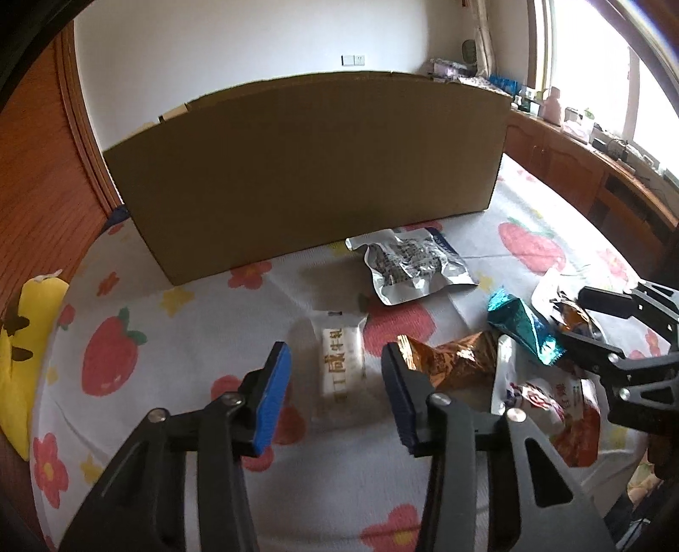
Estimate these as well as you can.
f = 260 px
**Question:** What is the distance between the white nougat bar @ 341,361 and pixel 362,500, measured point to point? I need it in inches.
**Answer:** 2.7 in

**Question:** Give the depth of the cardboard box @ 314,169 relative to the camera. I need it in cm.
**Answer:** 15.2 cm

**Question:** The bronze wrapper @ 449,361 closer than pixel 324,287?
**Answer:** yes

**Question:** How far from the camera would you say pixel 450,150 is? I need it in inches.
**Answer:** 6.6 in

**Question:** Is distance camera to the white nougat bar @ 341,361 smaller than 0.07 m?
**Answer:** no

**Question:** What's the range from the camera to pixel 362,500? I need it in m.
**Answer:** 0.085 m

